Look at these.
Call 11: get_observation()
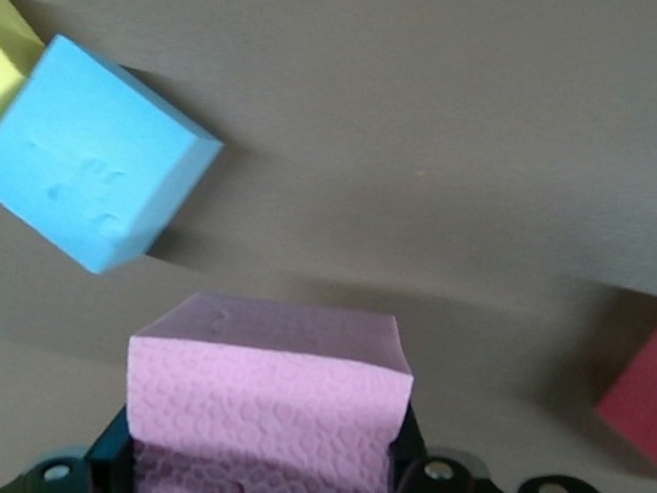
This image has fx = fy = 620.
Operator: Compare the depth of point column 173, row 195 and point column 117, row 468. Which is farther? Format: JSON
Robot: {"answer": "point column 173, row 195"}
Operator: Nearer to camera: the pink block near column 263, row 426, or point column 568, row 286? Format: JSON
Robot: {"answer": "pink block near column 263, row 426"}
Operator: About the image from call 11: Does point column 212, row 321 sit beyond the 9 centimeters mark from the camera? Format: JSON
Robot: {"answer": true}
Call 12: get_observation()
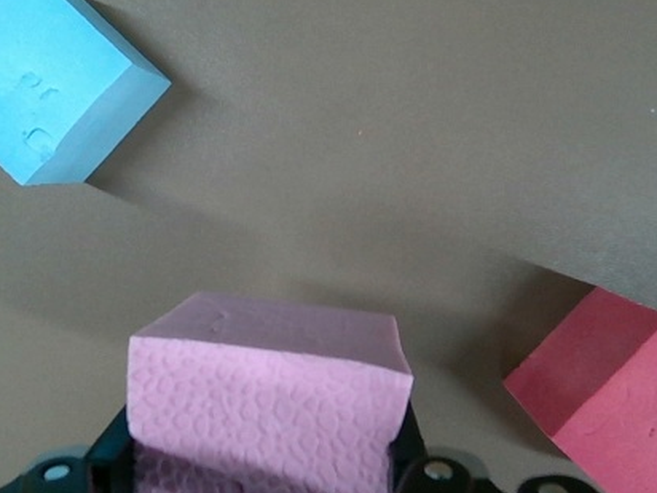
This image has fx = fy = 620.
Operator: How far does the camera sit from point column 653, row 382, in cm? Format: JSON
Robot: {"answer_cm": 22.6}
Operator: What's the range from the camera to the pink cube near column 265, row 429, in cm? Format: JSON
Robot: {"answer_cm": 12.7}
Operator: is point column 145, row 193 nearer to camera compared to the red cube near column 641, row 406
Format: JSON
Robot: {"answer": false}
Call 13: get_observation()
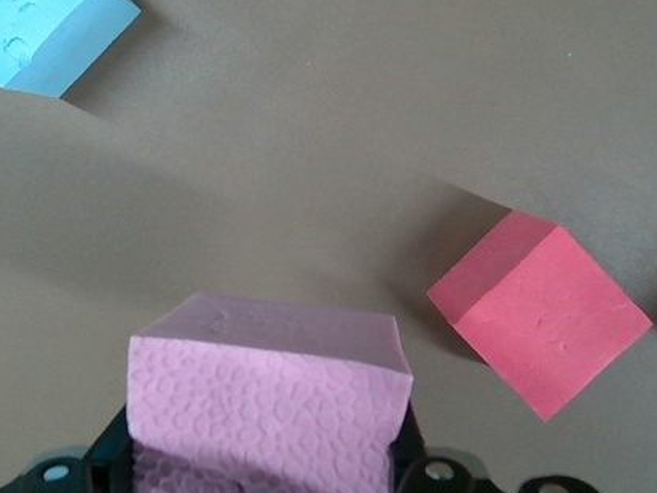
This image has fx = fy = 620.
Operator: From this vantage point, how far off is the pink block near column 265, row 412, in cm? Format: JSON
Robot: {"answer_cm": 12.7}
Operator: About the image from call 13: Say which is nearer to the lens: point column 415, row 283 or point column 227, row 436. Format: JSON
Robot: {"answer": "point column 227, row 436"}
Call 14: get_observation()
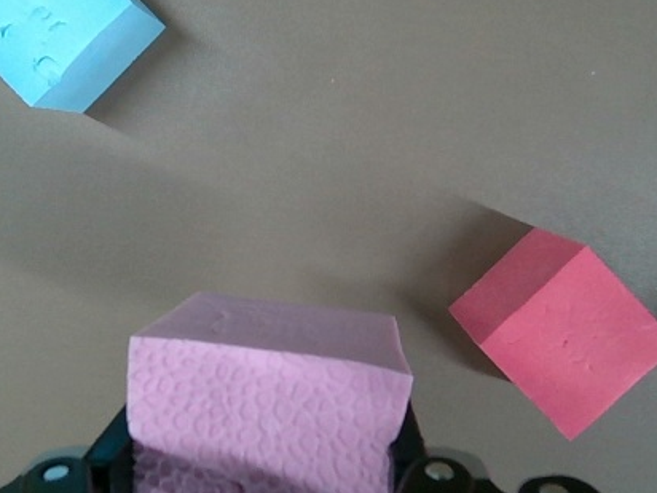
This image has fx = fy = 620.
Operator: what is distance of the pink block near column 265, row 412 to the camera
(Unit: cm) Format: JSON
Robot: {"answer_cm": 12.1}
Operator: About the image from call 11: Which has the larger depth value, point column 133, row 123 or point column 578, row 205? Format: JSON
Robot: {"answer": "point column 578, row 205"}
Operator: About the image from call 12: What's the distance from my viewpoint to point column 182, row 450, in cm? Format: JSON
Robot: {"answer_cm": 12.6}
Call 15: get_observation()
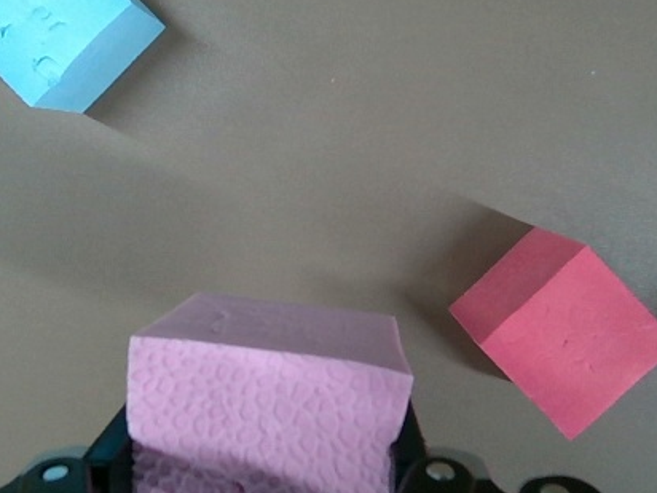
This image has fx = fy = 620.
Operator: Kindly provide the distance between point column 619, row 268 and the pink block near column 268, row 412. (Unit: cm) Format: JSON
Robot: {"answer_cm": 25.8}
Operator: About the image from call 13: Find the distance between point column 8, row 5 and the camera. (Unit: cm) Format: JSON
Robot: {"answer_cm": 23.9}
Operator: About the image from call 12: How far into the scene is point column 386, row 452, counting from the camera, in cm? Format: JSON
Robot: {"answer_cm": 12.7}
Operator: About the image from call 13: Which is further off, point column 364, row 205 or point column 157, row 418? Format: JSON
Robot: {"answer": "point column 364, row 205"}
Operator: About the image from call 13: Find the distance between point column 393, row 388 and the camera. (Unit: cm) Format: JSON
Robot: {"answer_cm": 12.7}
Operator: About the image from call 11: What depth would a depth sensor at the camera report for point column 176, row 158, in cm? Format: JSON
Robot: {"answer_cm": 20.9}
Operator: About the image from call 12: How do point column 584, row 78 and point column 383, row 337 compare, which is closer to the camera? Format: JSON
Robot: {"answer": "point column 383, row 337"}
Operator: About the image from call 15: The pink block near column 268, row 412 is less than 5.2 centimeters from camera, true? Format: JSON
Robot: {"answer": false}
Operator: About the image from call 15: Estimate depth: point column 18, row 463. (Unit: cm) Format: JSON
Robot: {"answer_cm": 33.6}
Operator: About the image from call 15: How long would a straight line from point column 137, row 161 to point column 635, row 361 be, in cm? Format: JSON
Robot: {"answer_cm": 24.7}
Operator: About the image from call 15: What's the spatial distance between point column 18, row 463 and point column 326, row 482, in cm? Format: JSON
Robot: {"answer_cm": 28.1}
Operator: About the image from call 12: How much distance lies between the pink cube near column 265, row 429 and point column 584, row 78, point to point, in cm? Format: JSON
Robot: {"answer_cm": 22.0}
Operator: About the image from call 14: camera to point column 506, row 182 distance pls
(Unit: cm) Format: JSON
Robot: {"answer_cm": 31.3}
